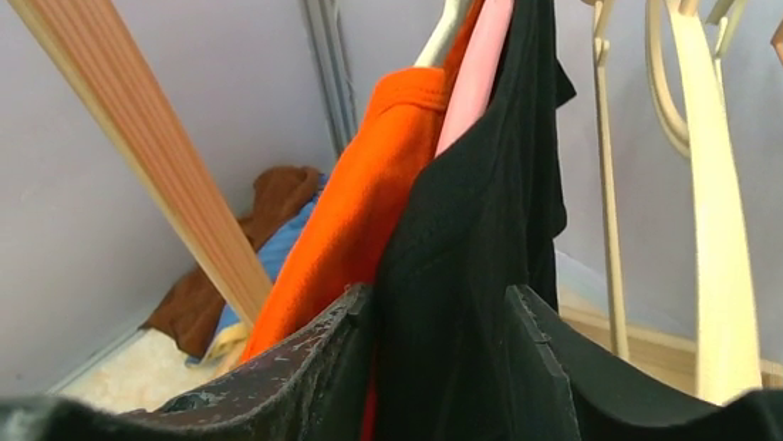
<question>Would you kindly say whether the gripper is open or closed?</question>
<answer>The gripper is open, with its two fingers apart.</answer>
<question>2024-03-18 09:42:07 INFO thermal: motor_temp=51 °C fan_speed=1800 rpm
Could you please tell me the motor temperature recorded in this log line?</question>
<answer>The recorded motor temperature is 51 °C.</answer>
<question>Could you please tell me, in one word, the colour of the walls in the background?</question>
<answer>Grey</answer>
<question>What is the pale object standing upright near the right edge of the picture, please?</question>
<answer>It looks like an empty clothes hanger, seen nearly edge-on.</answer>
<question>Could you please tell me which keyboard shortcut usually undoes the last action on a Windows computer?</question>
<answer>Ctrl + Z</answer>
<question>Under 46 millimeters from my fingertips to the black t-shirt at (498, 194)?</question>
<answer>yep</answer>
